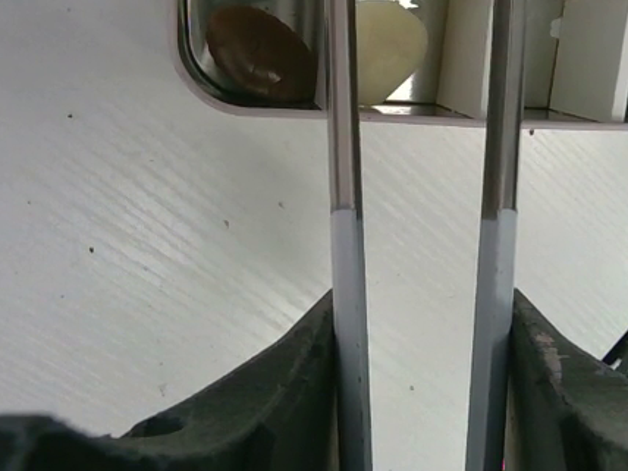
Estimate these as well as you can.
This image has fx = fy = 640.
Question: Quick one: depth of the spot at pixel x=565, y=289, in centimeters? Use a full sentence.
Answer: From where the picture was taken, the spot at pixel x=565, y=289 is about 26.5cm away.

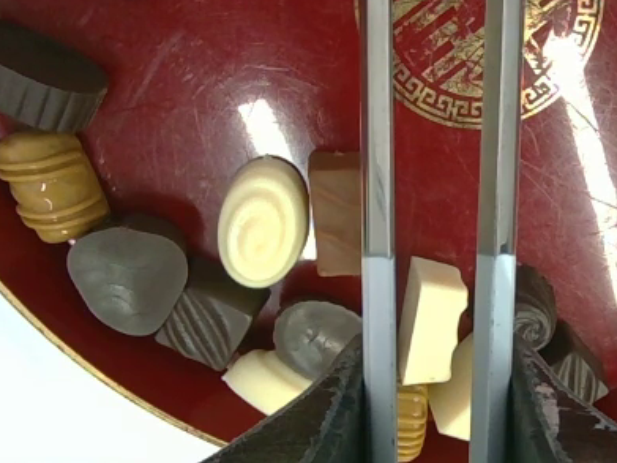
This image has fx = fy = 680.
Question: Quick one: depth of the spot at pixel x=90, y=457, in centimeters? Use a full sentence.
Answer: From where the picture was taken, the spot at pixel x=90, y=457 is about 25.6cm away.

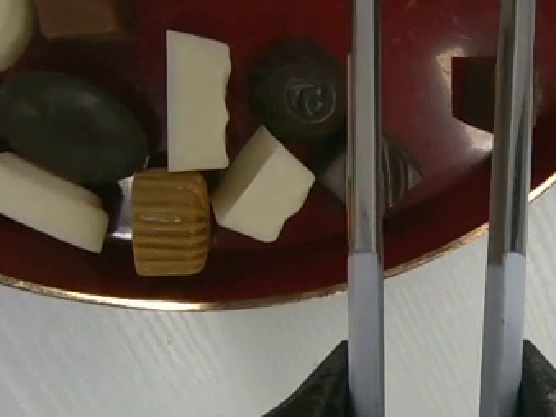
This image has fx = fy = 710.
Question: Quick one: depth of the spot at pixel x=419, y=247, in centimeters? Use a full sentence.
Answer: From where the picture was taken, the spot at pixel x=419, y=247 is about 20.6cm away.

